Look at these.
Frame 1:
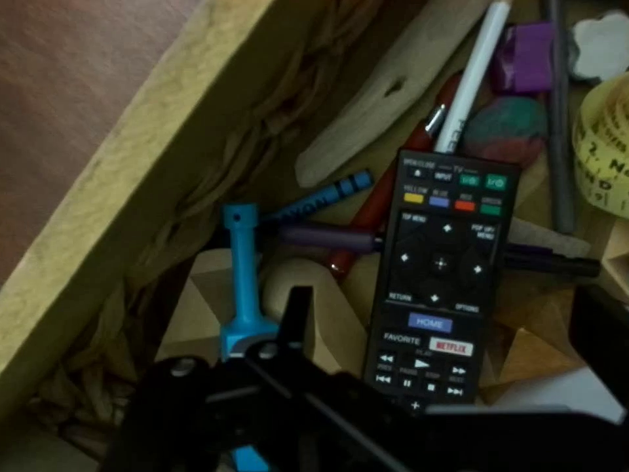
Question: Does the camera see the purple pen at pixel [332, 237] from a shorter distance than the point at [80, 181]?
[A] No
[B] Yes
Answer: [A] No

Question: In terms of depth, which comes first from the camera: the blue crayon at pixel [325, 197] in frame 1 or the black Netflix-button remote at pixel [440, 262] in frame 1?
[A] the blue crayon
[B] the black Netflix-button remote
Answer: [B] the black Netflix-button remote

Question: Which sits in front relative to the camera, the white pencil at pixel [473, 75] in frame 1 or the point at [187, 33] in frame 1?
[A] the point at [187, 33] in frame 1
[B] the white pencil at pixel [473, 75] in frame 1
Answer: [A] the point at [187, 33] in frame 1

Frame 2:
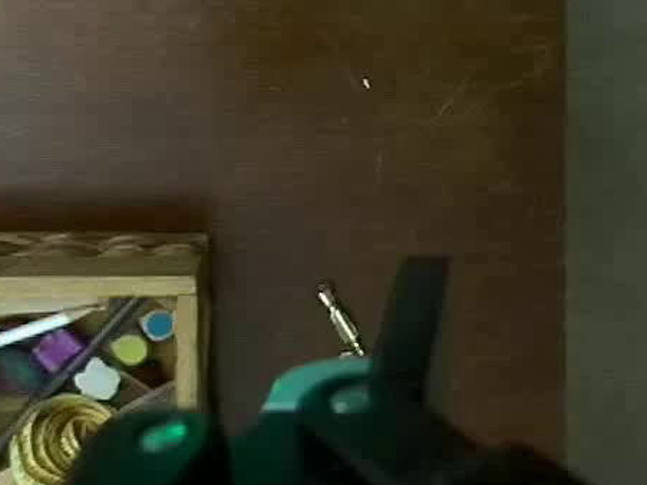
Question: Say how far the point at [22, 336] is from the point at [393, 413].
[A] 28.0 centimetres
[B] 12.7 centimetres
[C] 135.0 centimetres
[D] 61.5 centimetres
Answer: [D] 61.5 centimetres

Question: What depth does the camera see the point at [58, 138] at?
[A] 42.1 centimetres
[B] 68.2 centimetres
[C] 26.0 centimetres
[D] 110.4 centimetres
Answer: [B] 68.2 centimetres

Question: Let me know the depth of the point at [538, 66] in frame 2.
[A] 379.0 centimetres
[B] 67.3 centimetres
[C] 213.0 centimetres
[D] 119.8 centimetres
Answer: [B] 67.3 centimetres

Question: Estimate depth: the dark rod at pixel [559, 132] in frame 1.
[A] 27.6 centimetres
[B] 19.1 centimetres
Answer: [B] 19.1 centimetres

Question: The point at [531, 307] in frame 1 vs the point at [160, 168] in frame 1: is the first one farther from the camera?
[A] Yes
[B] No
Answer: [A] Yes

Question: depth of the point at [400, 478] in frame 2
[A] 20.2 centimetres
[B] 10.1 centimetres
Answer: [B] 10.1 centimetres

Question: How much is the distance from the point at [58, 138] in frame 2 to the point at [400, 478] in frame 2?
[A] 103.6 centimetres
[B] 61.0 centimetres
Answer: [B] 61.0 centimetres

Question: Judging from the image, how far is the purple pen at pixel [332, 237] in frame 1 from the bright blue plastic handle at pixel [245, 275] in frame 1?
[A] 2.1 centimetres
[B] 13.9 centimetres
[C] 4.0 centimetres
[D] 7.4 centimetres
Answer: [C] 4.0 centimetres

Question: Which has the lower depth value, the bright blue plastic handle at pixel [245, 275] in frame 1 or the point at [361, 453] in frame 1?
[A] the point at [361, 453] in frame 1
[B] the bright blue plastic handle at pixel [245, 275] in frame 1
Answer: [A] the point at [361, 453] in frame 1

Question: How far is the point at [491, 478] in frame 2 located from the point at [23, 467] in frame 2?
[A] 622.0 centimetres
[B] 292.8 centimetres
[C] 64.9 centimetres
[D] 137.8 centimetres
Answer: [C] 64.9 centimetres

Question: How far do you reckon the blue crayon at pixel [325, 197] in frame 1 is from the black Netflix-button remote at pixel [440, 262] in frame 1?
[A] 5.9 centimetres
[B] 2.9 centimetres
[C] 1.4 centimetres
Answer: [A] 5.9 centimetres

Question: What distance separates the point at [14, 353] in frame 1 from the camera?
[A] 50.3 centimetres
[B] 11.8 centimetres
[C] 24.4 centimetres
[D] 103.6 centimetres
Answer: [B] 11.8 centimetres

